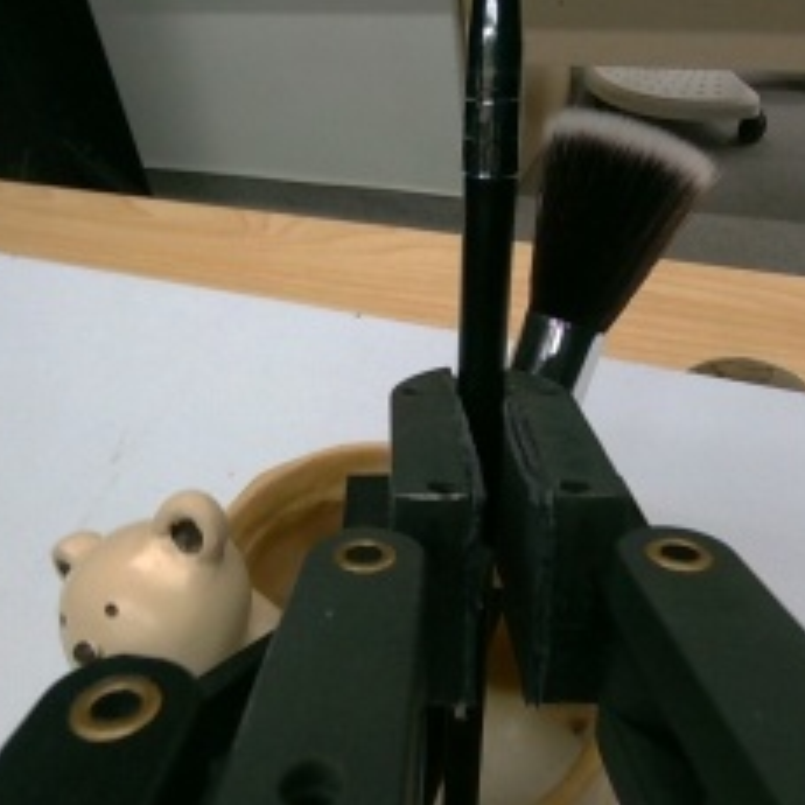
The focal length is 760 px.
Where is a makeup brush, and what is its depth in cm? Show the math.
Position in the image: (628, 176)
Edge pixels: (526, 368), (646, 127)
Apparent size = sqrt((646 - 526)**2 + (368 - 127)**2) = 269 px
True size ~ 3.3 cm
Depth = focal length * true size / apparent size = 760 * 3.3 / 269 = 9.3 cm
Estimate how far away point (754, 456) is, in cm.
22.9
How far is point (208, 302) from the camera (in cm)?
33.1
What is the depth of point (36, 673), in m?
0.205
